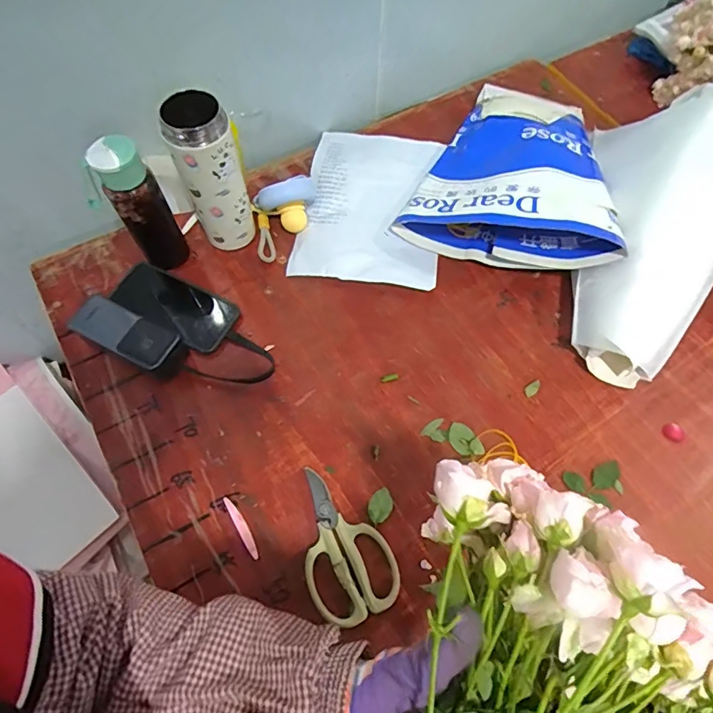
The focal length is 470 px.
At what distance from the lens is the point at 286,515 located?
20.60 inches

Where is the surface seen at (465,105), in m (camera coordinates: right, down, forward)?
(0.190, -0.437, 0.820)

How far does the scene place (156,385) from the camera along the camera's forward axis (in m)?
0.60

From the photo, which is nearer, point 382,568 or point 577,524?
point 577,524

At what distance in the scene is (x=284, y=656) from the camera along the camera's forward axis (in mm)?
296

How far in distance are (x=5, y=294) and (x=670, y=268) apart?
3.252 ft

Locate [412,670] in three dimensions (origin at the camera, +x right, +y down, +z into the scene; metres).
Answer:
(0.031, 0.175, 0.261)

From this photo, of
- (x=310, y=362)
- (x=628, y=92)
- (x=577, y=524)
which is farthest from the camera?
(x=628, y=92)

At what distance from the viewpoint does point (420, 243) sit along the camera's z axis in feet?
2.23

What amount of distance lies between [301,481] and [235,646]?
0.23 m

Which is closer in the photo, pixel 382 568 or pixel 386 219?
pixel 382 568

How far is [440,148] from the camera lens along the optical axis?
75.4 cm

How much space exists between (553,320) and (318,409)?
0.34 metres

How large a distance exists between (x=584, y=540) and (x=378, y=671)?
0.470 feet

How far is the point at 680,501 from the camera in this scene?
53.7cm

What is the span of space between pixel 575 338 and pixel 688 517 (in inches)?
9.24

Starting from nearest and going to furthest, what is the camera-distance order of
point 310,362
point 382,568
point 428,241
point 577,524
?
point 577,524 < point 382,568 < point 310,362 < point 428,241

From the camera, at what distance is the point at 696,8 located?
30.71 inches

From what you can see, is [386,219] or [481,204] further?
[386,219]

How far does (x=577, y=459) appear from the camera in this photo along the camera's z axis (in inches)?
21.51

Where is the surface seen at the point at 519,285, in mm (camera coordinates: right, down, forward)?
(227, -99, 655)

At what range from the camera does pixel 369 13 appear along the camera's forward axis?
0.66m

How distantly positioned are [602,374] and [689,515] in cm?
18.0
